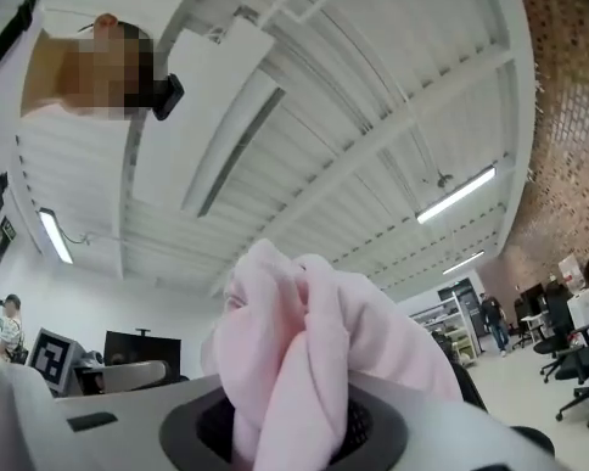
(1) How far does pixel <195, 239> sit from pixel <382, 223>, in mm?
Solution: roughly 2891 millimetres
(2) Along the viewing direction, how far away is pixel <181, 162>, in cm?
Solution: Somewhere near 129.5 centimetres.
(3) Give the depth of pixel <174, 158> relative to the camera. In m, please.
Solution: 1.258 metres from the camera.
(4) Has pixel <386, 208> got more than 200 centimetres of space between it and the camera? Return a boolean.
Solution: True
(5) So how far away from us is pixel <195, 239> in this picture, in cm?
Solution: 250.5 centimetres or so.
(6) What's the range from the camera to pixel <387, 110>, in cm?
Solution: 148.0 centimetres or so.
